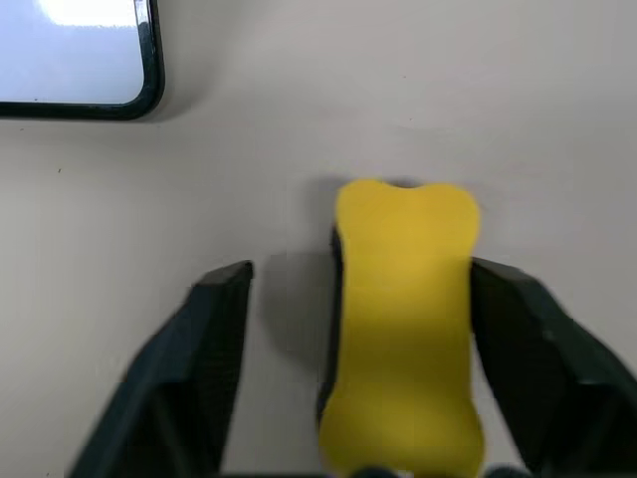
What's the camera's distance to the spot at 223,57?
roughly 0.129 m
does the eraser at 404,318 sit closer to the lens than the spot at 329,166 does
yes
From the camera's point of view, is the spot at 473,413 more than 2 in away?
yes
